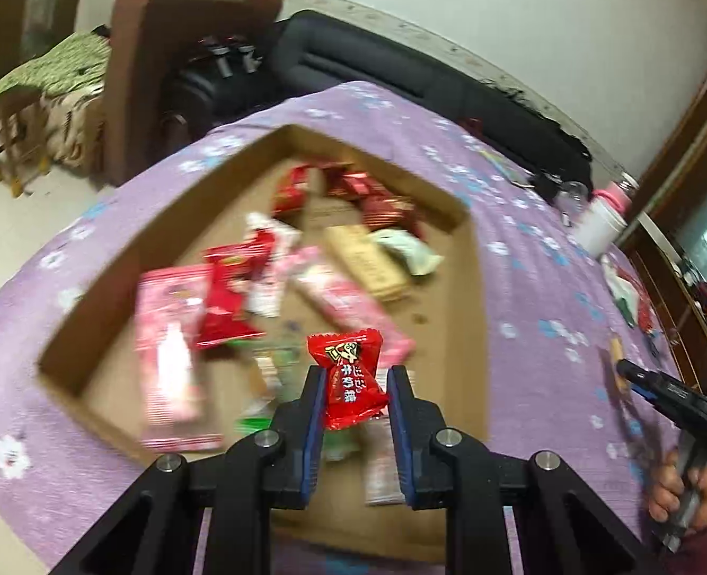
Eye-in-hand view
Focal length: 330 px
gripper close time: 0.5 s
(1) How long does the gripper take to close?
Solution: 0.5 s
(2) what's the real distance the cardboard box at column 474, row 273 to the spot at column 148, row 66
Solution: Around 1.29 m.
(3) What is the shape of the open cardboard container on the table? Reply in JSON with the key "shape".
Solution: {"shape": "rectangular"}
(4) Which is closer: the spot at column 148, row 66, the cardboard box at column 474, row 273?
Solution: The cardboard box.
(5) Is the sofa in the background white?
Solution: No, it's black.
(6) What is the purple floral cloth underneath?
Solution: The purple floral cloth is under the cardboard box.
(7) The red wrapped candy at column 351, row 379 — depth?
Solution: Around 0.11 m.
